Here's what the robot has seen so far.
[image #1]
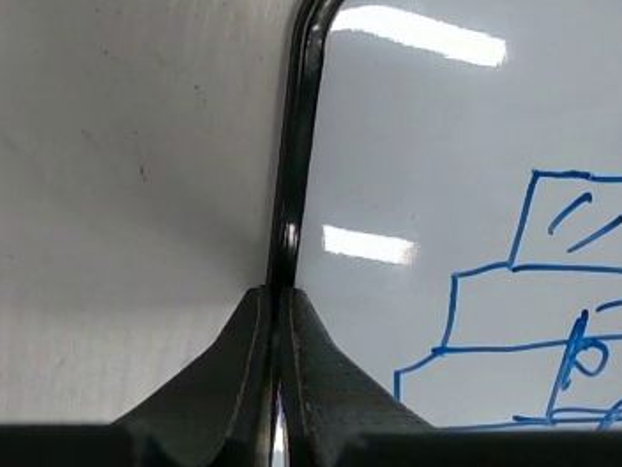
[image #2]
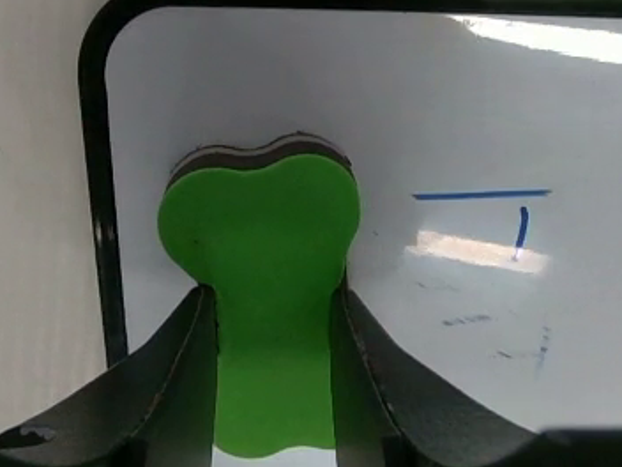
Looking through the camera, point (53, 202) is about 0.16 meters away.
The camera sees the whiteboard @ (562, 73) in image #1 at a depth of 0.15 meters.
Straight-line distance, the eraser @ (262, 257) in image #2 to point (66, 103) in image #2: 0.06 meters.
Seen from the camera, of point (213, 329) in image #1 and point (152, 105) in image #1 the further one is point (213, 329) in image #1.
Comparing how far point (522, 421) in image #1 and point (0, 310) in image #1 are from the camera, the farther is point (522, 421) in image #1.
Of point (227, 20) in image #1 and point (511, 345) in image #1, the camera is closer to point (227, 20) in image #1.
